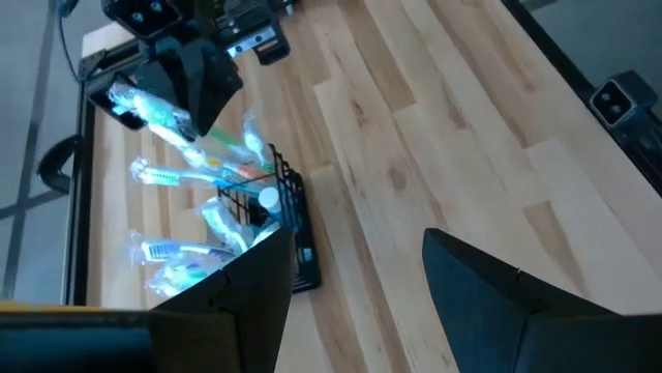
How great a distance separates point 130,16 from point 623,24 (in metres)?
1.885

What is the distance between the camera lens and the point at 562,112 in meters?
0.417

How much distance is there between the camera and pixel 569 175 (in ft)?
1.268

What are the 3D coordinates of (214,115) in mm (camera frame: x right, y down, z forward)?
(-104, -65, 293)

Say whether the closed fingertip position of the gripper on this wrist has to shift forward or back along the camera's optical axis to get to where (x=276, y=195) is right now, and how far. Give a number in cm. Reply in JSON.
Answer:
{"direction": "forward", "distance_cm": 24.3}

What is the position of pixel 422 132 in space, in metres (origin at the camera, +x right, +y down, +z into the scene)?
(0.121, -0.078, 0.454)

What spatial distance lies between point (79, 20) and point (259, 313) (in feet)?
10.739

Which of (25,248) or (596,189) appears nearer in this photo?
(596,189)

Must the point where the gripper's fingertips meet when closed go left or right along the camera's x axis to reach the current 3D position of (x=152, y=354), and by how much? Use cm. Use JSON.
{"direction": "left", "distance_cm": 3.0}

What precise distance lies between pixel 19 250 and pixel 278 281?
2.383m

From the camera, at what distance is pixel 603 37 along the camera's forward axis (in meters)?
1.402

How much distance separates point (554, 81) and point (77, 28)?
3094 mm

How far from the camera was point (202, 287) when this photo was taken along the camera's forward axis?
0.066 metres

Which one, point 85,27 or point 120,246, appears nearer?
point 120,246

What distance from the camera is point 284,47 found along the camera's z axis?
12.34 inches

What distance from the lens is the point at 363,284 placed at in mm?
396

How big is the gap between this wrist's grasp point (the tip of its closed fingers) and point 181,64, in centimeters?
26.6

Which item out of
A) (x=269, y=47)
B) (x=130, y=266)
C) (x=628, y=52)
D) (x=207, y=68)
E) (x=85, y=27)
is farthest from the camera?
(x=85, y=27)

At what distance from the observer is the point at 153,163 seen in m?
0.548

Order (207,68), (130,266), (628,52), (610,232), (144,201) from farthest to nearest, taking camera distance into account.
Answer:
(628,52)
(144,201)
(130,266)
(610,232)
(207,68)

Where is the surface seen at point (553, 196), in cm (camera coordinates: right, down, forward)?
(25.4, 0.8, 38.2)

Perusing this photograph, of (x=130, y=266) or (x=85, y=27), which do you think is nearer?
(x=130, y=266)

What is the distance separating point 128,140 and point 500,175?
59.3cm

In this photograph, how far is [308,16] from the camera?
59.8cm

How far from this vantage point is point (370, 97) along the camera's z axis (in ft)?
1.630

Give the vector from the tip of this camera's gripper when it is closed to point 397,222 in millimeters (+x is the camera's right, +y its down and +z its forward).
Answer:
(70, 21, 305)

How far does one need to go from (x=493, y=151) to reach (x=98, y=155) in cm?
63.7
